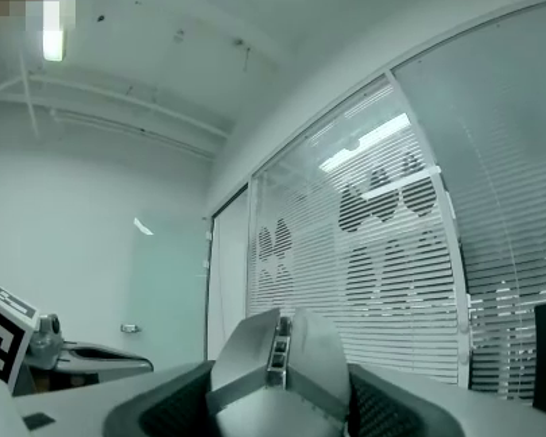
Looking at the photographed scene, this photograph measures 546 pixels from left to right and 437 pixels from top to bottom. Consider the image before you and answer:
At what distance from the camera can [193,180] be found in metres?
2.467

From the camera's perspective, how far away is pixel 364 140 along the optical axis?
0.932 meters

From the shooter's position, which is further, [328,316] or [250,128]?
[250,128]

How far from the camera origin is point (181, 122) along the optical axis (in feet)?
7.888

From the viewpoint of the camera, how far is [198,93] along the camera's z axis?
216.6cm

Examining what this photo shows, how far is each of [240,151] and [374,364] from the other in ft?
6.532

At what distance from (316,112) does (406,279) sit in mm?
1092

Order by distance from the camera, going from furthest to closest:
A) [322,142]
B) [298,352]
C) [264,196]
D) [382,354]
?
[264,196], [322,142], [382,354], [298,352]

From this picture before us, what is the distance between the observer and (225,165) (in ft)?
7.360

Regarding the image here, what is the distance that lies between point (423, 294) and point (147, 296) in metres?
2.113

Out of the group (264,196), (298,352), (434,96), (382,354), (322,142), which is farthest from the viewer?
(264,196)

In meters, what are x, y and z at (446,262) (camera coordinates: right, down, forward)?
(0.565, 0.120, 0.523)

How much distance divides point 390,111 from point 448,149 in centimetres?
36.3

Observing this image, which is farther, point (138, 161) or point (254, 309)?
point (138, 161)

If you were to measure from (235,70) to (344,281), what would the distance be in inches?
88.95

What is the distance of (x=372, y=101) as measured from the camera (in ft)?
3.101

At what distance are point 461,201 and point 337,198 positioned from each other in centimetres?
54.5

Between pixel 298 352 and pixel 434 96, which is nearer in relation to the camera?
pixel 298 352

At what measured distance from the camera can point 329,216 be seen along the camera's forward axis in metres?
0.994

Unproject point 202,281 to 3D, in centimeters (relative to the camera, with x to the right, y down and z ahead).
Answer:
(-75.0, 64.3, 202.6)

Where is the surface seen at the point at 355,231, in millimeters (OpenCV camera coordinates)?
(361, 49, 855)

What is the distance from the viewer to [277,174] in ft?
4.803

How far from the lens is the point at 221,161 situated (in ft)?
7.870
